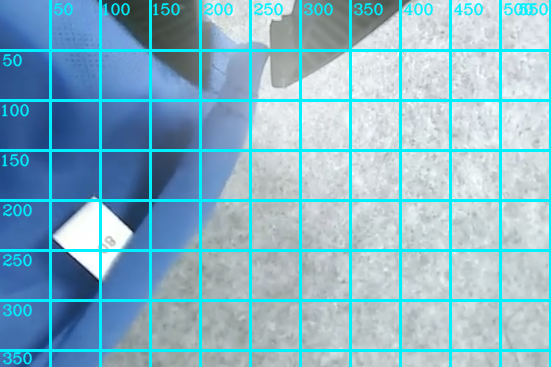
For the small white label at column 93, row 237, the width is 1.6 cm.
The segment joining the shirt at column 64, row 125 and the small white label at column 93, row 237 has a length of 3.1 cm.
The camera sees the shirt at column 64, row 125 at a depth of 12.3 cm.
